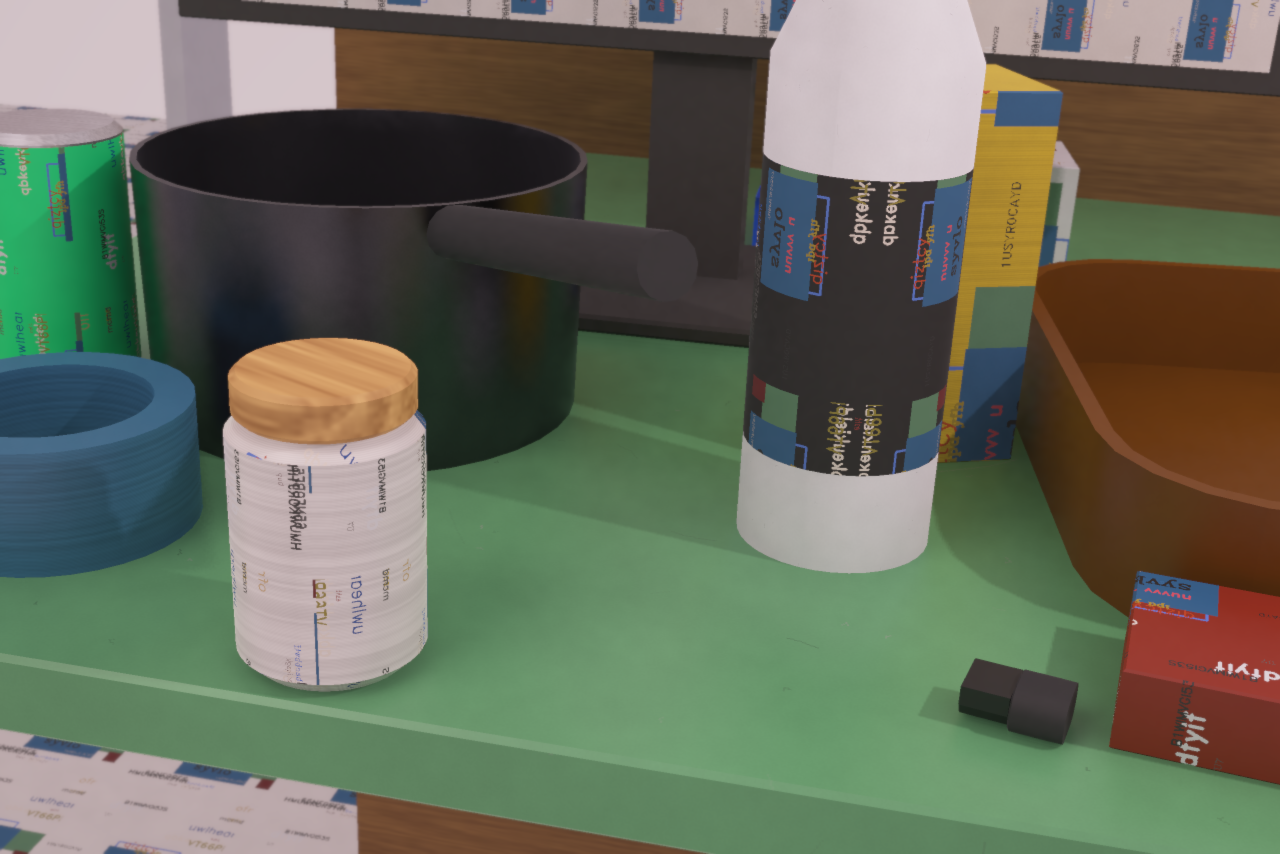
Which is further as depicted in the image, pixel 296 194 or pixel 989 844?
pixel 296 194

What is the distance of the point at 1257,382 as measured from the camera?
2.646ft

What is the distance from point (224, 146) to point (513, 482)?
24.0cm

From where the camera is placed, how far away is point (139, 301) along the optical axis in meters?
0.860

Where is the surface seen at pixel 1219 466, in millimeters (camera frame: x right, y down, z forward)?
(257, 18, 701)

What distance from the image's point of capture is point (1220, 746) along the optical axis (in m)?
0.479

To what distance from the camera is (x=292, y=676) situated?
1.626 feet

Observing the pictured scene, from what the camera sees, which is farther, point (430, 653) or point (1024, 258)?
point (1024, 258)

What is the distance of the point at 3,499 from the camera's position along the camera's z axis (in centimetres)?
55.3

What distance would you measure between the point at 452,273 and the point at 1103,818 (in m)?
0.326

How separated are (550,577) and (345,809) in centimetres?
146.8

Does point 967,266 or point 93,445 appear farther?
point 967,266

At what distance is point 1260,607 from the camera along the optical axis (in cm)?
52.3

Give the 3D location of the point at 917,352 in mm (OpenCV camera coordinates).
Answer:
(100, -27, 568)

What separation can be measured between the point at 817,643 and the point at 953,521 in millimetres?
123

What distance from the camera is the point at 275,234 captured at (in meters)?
0.618

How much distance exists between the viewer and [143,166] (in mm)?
699
